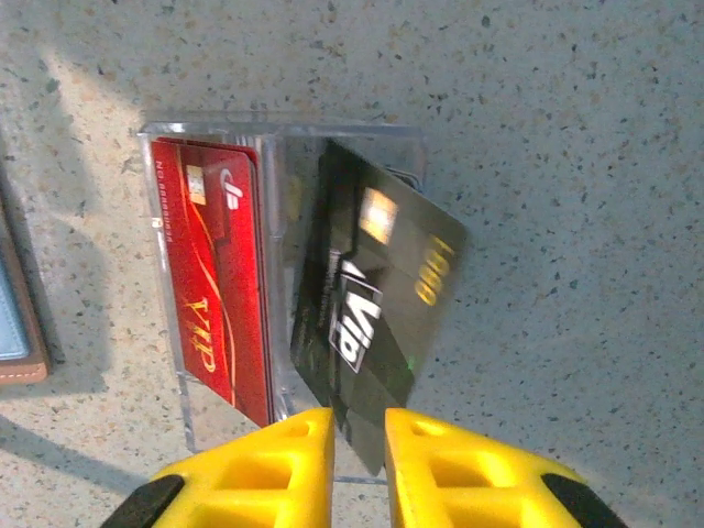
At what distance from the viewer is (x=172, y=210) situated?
5.39 inches

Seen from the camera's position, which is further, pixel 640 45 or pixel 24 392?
pixel 24 392

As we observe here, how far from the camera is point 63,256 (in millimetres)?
157

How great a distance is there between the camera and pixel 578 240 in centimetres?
17.6

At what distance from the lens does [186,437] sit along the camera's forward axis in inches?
7.54

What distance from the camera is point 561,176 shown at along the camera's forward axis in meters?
0.165

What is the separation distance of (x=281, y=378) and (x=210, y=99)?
0.310ft

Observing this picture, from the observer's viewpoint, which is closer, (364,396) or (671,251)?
(364,396)

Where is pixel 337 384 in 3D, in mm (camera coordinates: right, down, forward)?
(-5, 36, 132)

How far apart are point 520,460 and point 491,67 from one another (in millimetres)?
131

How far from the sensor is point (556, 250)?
0.177m

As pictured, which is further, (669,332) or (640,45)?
(669,332)

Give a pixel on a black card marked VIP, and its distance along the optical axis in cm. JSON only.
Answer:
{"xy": [374, 286], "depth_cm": 11.2}

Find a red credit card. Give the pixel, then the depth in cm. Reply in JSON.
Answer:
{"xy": [215, 276], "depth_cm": 13.0}

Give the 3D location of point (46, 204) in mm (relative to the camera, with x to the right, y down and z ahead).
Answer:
(-108, -23, 150)

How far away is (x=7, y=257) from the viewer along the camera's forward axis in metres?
0.150

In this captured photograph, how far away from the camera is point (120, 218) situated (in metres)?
0.154

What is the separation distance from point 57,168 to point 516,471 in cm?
16.4

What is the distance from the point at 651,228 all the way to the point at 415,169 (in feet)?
0.344
